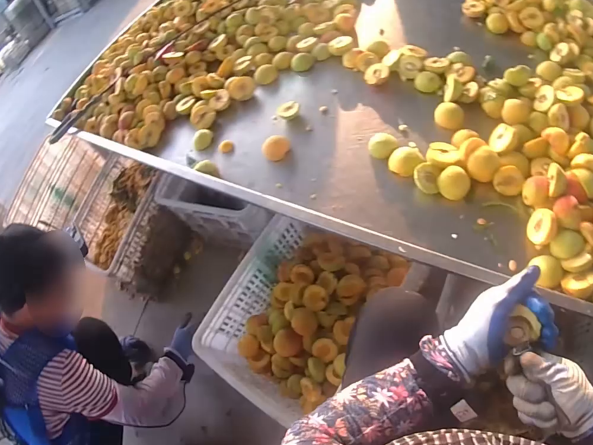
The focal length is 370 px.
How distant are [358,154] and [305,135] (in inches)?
5.68

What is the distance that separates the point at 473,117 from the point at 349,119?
0.277 m

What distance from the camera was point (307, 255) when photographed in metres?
0.946

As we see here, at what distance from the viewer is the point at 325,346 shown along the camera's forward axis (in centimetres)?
80.5

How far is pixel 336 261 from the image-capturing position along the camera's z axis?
888mm

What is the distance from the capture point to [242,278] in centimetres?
84.5

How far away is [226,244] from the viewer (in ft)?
3.831

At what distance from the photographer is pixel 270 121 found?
840 mm

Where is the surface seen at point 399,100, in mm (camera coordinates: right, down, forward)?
(222, -279, 769)

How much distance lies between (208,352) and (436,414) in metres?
0.582

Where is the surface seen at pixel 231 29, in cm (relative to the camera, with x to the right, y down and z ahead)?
(-24.5, -60.9, 105.0)

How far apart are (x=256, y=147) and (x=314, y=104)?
0.567 feet

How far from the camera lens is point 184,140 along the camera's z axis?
0.921 metres

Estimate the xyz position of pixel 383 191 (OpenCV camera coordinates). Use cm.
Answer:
(16.0, -5.8, 66.3)

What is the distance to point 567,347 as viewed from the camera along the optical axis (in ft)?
2.036

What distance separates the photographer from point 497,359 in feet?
1.170
